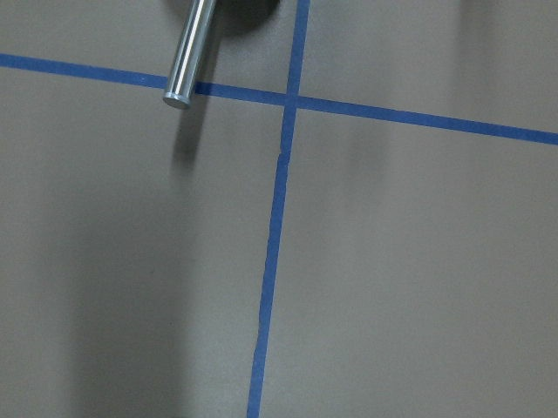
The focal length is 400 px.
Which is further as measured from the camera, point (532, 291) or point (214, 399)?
point (532, 291)

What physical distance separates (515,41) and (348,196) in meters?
0.200

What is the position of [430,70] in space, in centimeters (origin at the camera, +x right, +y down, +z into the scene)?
(12.7, -11.6, 34.0)

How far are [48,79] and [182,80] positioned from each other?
125 millimetres

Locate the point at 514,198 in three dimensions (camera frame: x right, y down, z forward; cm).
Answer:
(20.2, -0.8, 34.6)

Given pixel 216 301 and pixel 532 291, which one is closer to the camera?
pixel 216 301

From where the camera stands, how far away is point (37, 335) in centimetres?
31.0

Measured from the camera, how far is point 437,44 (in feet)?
1.118

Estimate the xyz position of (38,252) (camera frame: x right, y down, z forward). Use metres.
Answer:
(-0.186, 0.035, 0.311)

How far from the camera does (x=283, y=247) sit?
1.077ft

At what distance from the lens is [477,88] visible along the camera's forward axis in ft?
1.128

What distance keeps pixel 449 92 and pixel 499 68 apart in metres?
0.050

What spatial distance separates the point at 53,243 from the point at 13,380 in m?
0.110

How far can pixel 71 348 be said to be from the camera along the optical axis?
312mm

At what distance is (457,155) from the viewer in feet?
1.121

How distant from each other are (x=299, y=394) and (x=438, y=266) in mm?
157

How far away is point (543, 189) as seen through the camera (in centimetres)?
34.9

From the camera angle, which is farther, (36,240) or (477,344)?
(477,344)

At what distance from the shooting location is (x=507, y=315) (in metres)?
0.345

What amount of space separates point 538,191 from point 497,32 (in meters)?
0.141

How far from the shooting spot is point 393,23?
33.7 cm
